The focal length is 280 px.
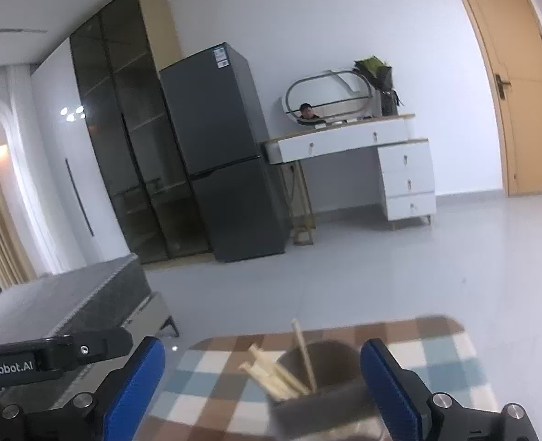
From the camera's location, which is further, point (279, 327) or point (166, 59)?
point (166, 59)

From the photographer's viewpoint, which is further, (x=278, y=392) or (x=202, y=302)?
(x=202, y=302)

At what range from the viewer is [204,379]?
0.462 m

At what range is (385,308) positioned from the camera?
1.046 metres

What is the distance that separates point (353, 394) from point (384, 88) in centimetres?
192.7

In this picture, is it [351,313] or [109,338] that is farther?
[351,313]

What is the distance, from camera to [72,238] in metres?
2.233

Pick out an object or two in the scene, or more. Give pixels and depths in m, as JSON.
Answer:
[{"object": "holder", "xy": [333, 423], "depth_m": 0.237}]

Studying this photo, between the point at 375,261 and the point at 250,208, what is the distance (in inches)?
31.61

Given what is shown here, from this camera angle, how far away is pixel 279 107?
6.535 feet

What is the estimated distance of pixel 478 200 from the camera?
6.095 ft

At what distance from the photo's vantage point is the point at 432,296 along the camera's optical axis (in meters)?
1.016

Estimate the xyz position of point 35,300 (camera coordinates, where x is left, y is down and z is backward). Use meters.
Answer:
(1.105, 0.325, -0.958)

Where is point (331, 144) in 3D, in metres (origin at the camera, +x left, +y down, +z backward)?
(-0.343, -0.436, -1.565)

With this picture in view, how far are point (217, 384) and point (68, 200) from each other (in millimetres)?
2502

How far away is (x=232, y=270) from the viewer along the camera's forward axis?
1779 mm

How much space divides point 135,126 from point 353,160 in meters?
1.591

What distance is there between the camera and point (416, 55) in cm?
164.7
